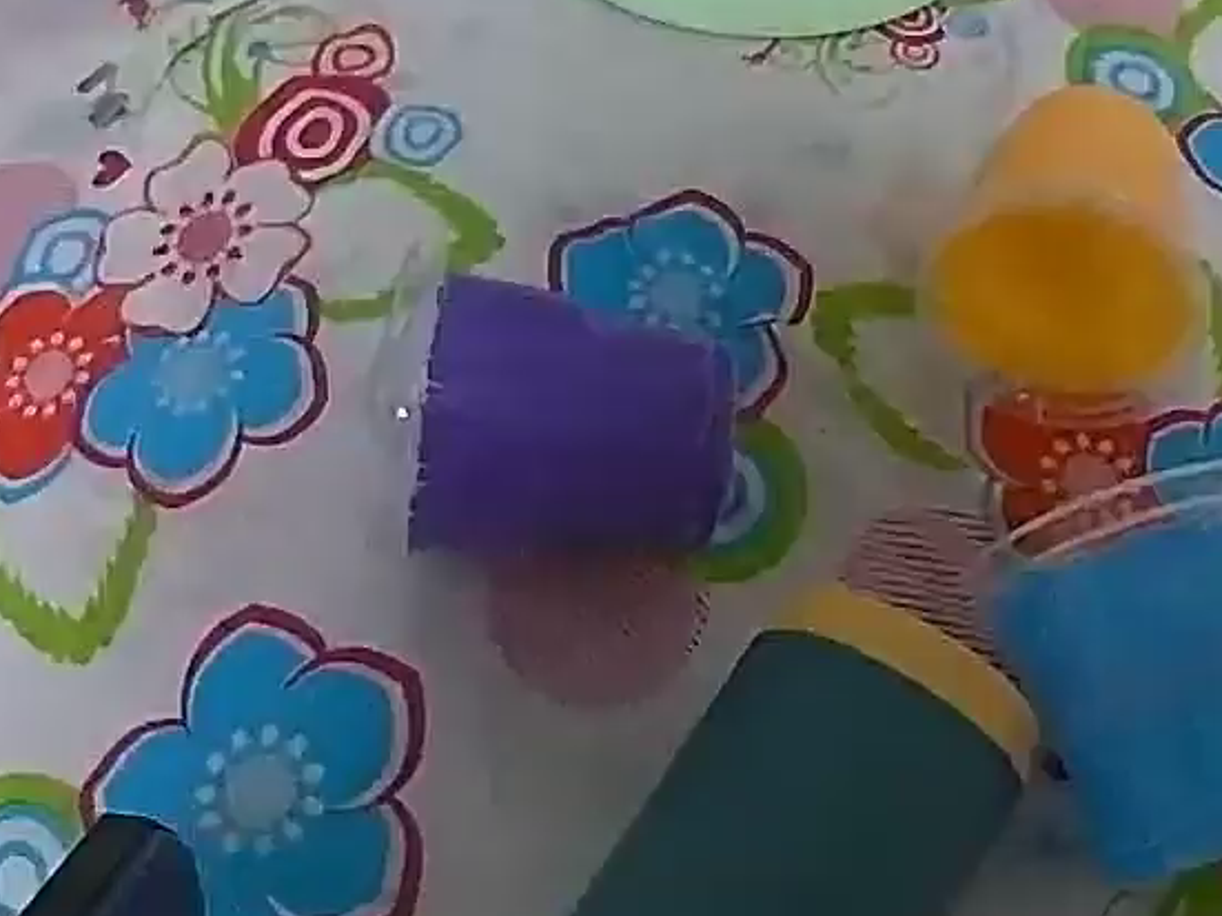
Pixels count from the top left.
Holding the camera still, in which sideways direction must the blue cup seen at <1134, 606> be moved to be centred in the image?

Left.

Down or up in the picture: which way must the blue cup seen at <1134, 606> go to end up at the purple cup seen at <566, 424>?

Up.

is the purple cup seen at <566, 424> narrow enough for a gripper opening of 17 cm?

Yes.

Keeping the blue cup seen at <1134, 606> where it is, which way must the purple cup seen at <566, 424> be moved to reach it, right or left?

Right.

